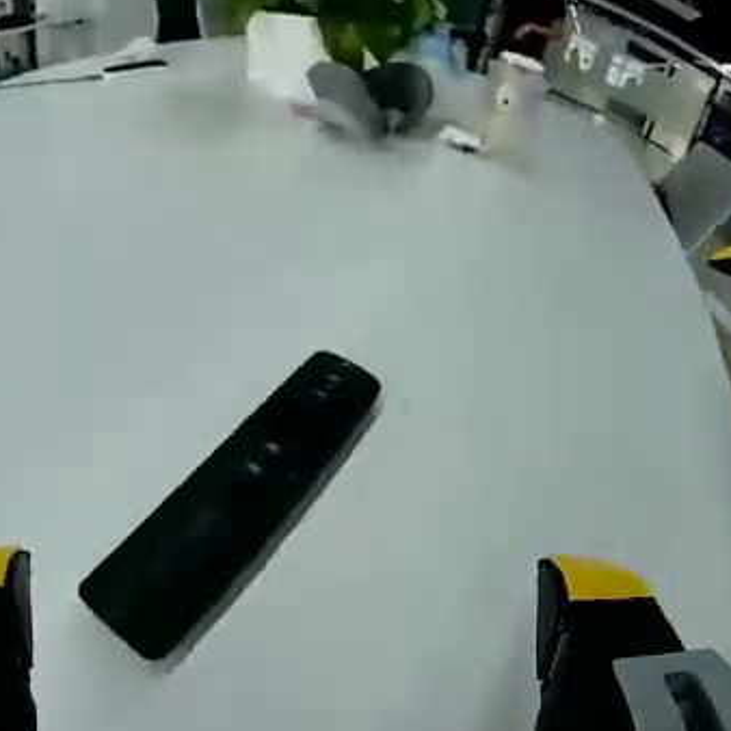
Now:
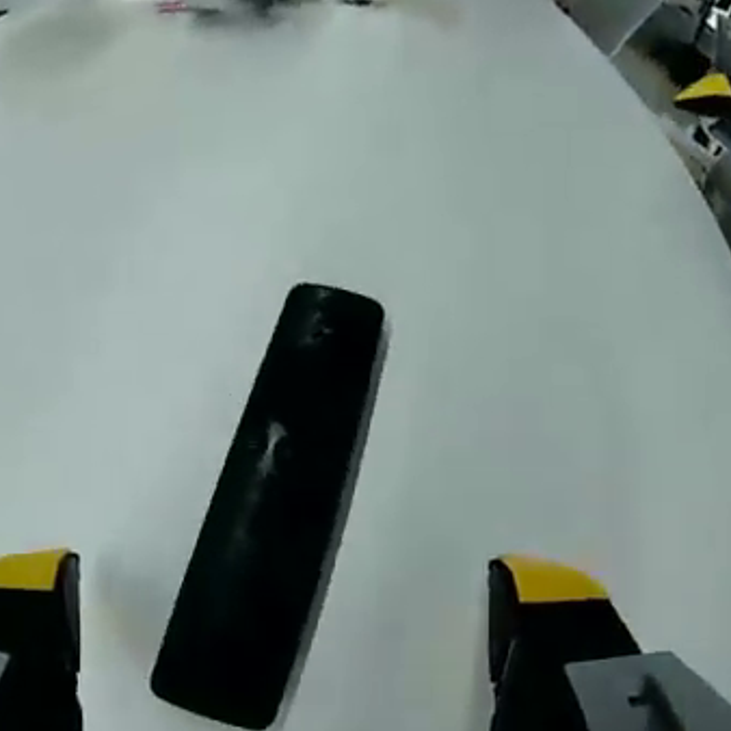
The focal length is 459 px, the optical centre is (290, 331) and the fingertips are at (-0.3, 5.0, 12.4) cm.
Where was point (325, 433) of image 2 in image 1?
[302, 459]
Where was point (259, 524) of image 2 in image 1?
[230, 504]
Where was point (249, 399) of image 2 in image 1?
[248, 419]
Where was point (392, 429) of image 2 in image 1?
[361, 475]
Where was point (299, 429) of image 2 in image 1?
[286, 451]
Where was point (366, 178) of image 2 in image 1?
[413, 291]
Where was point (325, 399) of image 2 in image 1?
[309, 435]
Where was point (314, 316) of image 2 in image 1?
[324, 377]
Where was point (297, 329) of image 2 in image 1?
[306, 382]
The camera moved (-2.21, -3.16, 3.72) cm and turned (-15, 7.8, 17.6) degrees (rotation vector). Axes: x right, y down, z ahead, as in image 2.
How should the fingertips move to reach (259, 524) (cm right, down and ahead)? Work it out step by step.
Match in image 1: (230, 504)
Lens distortion: small
With the camera's turn undone = (230, 504) rotated by (15, -7.8, -17.6) degrees = (207, 399)
Shift in y = 399 − 524 = -125 px
Pixels from centre = 399 − 331 = 68 px
Depth = (focal length × move down − pixels from centre × move ahead) / shift = (459 × (-3.16) − 68 × 3.72) / (-125) = (-1450.44 − 252.96) / (-125) = -1703.4 / (-125) = 13.6 cm
Right of the camera ≈ -1.0 cm
Down from the camera ≈ 6.1 cm
Offset = (right, down, depth) − fingertips = (-1.0, 6.1, 13.6) − (-0.3, 5.0, 12.4) = (-0.7, 1.1, 1.2) cm
Is that point where the fingertips would close? maybe
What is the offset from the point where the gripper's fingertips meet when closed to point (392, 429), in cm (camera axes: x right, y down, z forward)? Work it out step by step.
Match in image 1: (361, 475)
Lens distortion: small
With the camera's turn undone = (361, 475) rotated by (15, -7.8, -17.6) degrees = (317, 334)
Shift in y = 334 − 429 = -95 px
Pixels from centre = 334 − 331 = 3 px
Depth = (focal length × move down − pixels from centre × move ahead) / shift = (459 × (-3.16) − 3 × 3.72) / (-95) = (-1450.44 − 11.16) / (-95) = -1461.6 / (-95) = 15.4 cm
Right of the camera = (x − centre x) × depth / focal length = (392 − 290) × 15.4 / 459 = 3.4 cm
Down from the camera = (y − centre y) × depth / focal length = (429 − 331) × 15.4 / 459 = 3.3 cm
Offset = (right, down, depth) − fingertips = (3.4, 3.3, 15.4) − (-0.3, 5.0, 12.4) = (3.7, -1.7, 3.0) cm
Is that point where the fingertips would close? no
